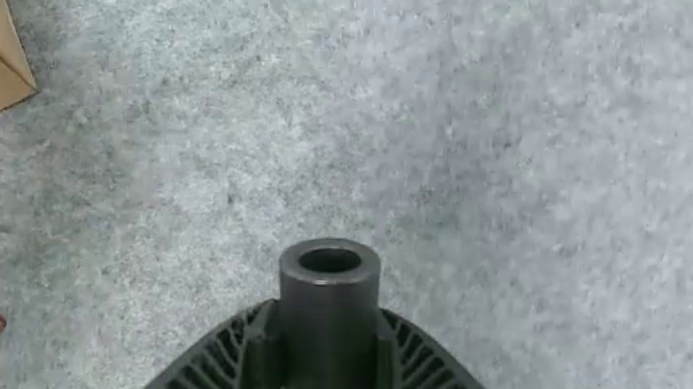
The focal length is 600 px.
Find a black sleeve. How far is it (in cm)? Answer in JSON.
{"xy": [330, 330], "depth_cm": 11.3}
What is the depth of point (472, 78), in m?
0.328
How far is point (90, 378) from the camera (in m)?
0.284
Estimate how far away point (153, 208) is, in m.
0.309
